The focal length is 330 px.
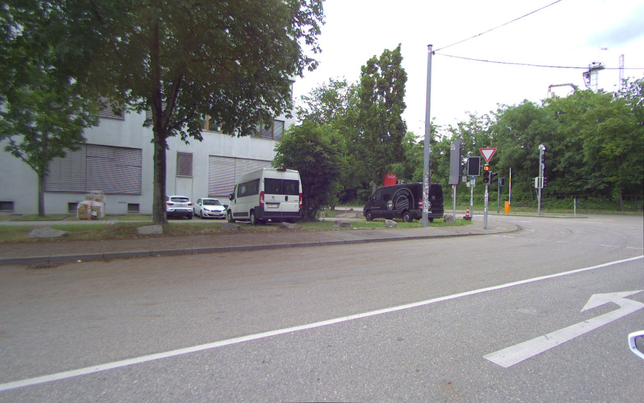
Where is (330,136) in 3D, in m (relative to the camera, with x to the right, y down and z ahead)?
(0.35, -3.61, 18.52)

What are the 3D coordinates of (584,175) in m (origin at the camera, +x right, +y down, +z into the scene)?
(26.91, -2.86, 34.16)

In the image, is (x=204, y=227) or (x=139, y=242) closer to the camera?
(x=139, y=242)

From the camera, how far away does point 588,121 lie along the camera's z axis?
33.5 meters

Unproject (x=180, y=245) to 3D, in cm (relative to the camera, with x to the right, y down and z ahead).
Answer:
(-385, 108, 885)

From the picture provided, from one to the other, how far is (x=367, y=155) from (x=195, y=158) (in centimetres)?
1434

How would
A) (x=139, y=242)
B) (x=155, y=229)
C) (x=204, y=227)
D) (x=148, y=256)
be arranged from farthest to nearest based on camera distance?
1. (x=204, y=227)
2. (x=155, y=229)
3. (x=139, y=242)
4. (x=148, y=256)

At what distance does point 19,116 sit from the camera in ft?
57.6

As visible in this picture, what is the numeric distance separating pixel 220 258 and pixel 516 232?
13.2m

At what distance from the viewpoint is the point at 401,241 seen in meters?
11.5

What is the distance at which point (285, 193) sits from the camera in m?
14.6

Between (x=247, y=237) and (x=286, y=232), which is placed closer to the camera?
(x=247, y=237)

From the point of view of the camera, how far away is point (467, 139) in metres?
51.8

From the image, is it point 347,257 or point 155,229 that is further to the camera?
point 155,229

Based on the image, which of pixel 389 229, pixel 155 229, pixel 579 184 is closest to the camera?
pixel 155 229

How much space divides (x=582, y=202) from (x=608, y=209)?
10.2 feet

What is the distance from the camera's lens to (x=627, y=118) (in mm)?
32184

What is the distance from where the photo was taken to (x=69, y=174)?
23.4 m

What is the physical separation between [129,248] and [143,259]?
0.83m

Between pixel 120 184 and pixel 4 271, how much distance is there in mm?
21118

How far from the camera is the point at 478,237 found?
43.2 feet

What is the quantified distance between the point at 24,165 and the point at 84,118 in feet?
19.3

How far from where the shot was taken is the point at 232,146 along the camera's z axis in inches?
1154
